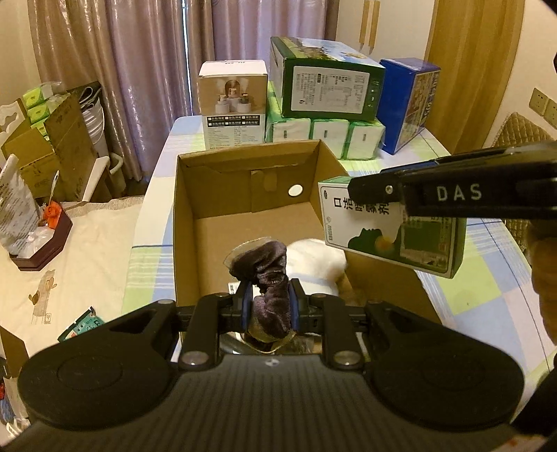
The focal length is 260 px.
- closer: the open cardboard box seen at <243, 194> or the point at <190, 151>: open cardboard box seen at <243, 194>
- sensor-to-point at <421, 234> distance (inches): 5.6
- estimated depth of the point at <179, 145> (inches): 22.9
